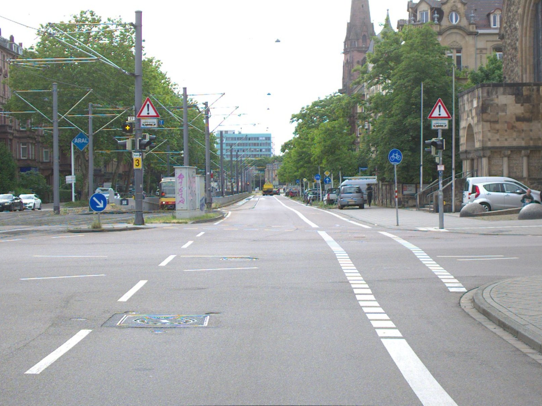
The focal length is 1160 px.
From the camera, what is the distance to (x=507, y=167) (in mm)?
62796

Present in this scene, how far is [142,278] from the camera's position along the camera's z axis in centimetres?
1889

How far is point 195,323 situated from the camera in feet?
44.0

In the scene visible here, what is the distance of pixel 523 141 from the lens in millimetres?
62414

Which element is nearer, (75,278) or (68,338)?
(68,338)

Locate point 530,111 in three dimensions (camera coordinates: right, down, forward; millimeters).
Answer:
(13933, -4876, 62333)

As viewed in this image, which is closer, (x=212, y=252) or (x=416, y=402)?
(x=416, y=402)

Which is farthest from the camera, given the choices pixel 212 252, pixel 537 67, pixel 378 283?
pixel 537 67

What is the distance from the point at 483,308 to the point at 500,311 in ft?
2.63

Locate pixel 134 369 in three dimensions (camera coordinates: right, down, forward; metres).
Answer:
(-1.17, 1.43, 9.98)

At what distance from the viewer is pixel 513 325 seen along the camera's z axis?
42.3 ft

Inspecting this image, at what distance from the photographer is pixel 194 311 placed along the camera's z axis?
1450 centimetres

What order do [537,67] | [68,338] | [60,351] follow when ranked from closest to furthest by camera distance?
[60,351] < [68,338] < [537,67]

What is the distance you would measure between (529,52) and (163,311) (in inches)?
2299

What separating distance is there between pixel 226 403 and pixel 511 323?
17.7 feet

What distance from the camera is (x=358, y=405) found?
28.4ft

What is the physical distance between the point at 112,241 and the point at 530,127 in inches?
1491

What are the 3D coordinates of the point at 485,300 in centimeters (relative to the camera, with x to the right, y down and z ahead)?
(279, 126, 1511)

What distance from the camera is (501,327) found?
13.3 metres

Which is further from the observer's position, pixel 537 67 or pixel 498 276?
pixel 537 67

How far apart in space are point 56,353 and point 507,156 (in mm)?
54140

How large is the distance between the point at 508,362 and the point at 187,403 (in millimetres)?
3543

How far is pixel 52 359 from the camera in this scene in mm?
10458
